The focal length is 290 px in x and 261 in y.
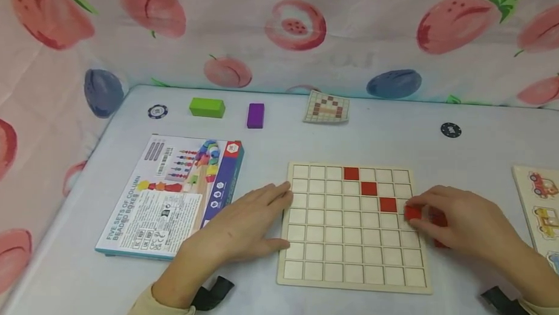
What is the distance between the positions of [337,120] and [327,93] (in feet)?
0.25

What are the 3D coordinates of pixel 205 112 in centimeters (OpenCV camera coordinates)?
(-14.8, -9.9, 59.1)

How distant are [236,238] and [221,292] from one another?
97 millimetres

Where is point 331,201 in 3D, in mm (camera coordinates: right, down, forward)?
(88, 82, 488)

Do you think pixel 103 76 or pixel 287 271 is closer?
pixel 287 271

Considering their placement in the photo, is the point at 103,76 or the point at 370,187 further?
the point at 103,76

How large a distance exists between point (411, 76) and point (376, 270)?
37.8cm

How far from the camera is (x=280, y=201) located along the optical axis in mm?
462

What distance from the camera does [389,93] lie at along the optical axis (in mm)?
573

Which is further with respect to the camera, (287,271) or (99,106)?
(99,106)

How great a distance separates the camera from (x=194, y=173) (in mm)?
496

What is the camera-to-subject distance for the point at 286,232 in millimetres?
465

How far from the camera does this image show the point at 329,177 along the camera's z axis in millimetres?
510

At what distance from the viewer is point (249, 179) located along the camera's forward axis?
52.2 cm

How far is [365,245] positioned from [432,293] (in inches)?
4.45

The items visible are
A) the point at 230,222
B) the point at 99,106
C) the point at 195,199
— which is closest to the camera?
the point at 230,222

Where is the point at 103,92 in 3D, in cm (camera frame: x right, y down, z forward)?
(-33.5, -13.8, 57.7)

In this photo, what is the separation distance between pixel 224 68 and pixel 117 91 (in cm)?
23.5

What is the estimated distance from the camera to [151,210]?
1.527 feet

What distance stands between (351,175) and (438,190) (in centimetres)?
14.4

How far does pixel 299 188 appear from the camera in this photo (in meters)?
0.50

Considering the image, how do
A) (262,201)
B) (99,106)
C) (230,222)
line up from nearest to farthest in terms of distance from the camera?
(230,222), (262,201), (99,106)

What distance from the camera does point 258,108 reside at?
0.59 m
